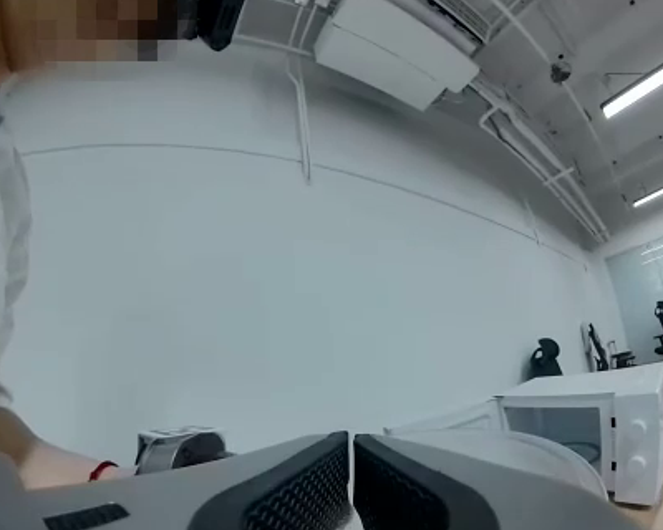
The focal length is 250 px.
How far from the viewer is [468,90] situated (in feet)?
5.821

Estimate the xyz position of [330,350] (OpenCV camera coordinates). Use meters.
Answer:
(-0.006, 0.316, 0.894)

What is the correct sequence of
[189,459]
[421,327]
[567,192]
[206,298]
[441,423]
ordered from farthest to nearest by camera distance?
[567,192]
[421,327]
[206,298]
[441,423]
[189,459]

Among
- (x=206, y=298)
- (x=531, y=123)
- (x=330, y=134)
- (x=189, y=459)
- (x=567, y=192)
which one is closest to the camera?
(x=189, y=459)

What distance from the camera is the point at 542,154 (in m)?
1.965

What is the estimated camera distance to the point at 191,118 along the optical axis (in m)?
1.090

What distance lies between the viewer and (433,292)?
1241 millimetres

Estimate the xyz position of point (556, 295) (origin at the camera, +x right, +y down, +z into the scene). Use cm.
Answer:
(231.5, 22.8, 202.5)

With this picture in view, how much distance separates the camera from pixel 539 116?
2.352 m

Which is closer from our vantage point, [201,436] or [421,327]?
[201,436]

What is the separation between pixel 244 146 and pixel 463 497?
1.327 meters

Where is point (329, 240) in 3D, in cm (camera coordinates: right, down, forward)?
(-1.1, -10.5, 109.6)

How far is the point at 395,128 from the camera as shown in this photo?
5.808 feet

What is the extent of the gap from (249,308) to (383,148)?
1324 millimetres

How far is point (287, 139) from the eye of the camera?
1250 mm

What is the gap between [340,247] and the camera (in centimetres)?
110.6

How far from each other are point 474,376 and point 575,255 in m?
3.444

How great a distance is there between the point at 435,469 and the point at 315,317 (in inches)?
34.68

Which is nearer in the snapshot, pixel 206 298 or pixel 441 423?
pixel 441 423

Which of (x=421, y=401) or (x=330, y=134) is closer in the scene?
(x=421, y=401)

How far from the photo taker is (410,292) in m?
1.171

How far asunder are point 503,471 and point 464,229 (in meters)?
1.822

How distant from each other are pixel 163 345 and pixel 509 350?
6.134ft
